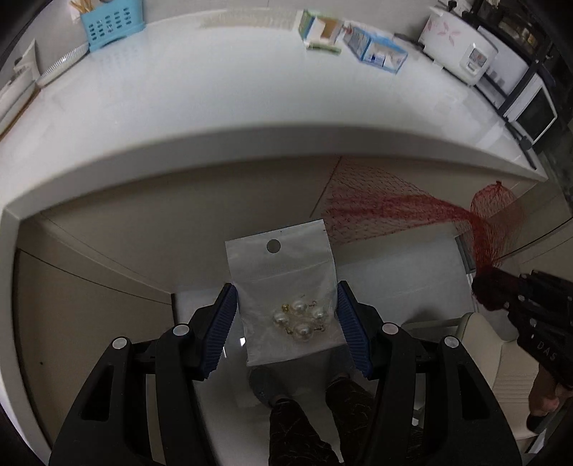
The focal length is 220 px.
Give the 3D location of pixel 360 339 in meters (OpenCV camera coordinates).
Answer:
(0.030, 0.040, 0.075)

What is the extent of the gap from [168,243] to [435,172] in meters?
0.448

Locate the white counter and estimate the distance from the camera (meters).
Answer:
(250, 93), 0.154 meters

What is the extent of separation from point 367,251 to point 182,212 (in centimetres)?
64.1

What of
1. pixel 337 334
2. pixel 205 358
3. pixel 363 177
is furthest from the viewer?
pixel 363 177

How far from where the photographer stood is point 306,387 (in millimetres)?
786

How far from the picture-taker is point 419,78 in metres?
0.254

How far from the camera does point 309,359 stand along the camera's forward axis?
831 millimetres

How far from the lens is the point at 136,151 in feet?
0.417

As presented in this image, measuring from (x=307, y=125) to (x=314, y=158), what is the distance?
69 millimetres

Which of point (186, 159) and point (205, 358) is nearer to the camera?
point (205, 358)

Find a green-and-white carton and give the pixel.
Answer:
(318,28)

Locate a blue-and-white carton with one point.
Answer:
[376, 50]

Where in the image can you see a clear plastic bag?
(282, 272)

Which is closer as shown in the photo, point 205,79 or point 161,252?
point 205,79

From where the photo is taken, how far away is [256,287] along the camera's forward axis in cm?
12.3

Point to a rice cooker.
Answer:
[462, 50]

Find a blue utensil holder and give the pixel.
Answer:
[110, 21]

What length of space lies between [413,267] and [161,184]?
1.200 metres

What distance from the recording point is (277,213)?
319 millimetres

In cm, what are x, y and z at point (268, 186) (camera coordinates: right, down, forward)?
(-1.8, -5.7, 24.9)

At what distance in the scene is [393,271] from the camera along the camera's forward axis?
39.95 inches

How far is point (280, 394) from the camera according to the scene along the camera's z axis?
0.712 m
